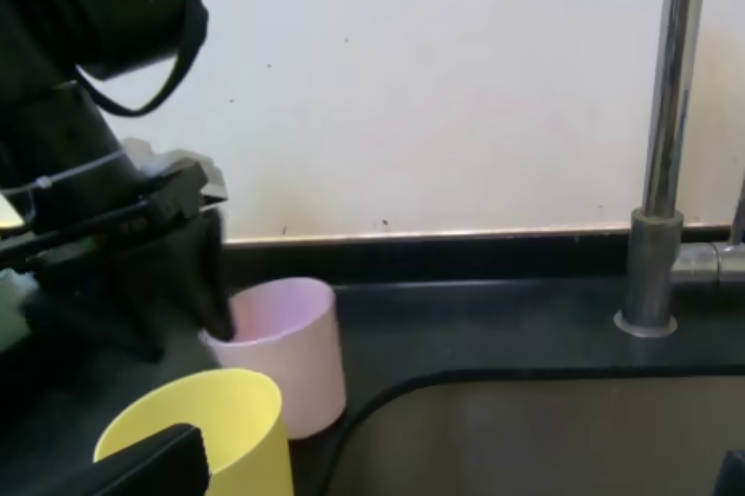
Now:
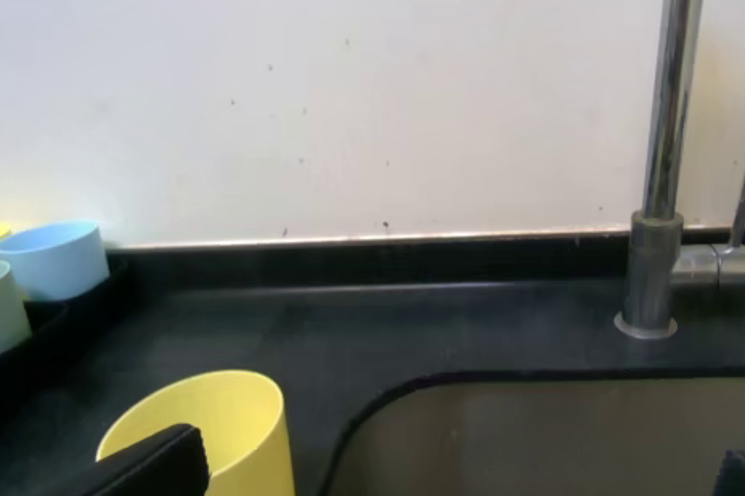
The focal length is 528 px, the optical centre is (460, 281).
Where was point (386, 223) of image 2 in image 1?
[385, 222]
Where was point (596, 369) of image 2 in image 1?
[596, 368]
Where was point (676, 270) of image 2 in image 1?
[676, 268]
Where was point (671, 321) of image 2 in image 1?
[671, 320]
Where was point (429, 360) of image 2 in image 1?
[428, 358]
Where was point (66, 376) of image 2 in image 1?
[64, 375]
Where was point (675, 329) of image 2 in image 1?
[675, 328]
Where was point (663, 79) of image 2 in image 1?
[664, 77]
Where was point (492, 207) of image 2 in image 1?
[491, 206]
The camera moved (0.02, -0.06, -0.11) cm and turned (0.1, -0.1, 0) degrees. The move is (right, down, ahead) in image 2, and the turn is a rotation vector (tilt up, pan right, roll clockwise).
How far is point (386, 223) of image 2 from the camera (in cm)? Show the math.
Match in image 1: (385, 222)
Lens distortion: small
Corrected for the turn = (385, 222) rotated by (-0.1, 0.1, 0) degrees = (386, 223)
Parallax in x = 386 - 386 = 0 px, too small to triangulate
Depth ≈ 50.1 cm
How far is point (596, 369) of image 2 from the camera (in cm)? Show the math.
Match in image 1: (596, 368)
Lens distortion: small
Corrected for the turn = (596, 368) rotated by (-0.1, 0.1, 0) degrees = (597, 369)
Parallax in x = 597 - 596 = 1 px, too small to triangulate
Depth ≈ 37.3 cm
